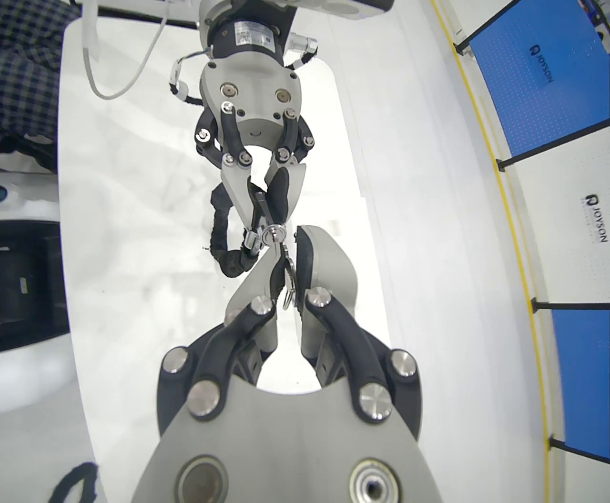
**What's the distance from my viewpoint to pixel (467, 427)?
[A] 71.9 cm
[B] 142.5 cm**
B

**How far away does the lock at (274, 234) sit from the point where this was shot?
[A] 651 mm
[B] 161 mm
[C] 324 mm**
B

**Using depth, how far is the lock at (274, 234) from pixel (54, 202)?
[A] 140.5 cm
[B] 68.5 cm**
B

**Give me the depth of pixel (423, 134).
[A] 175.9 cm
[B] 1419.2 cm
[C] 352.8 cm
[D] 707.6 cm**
A

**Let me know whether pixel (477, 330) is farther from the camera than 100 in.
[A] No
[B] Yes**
A

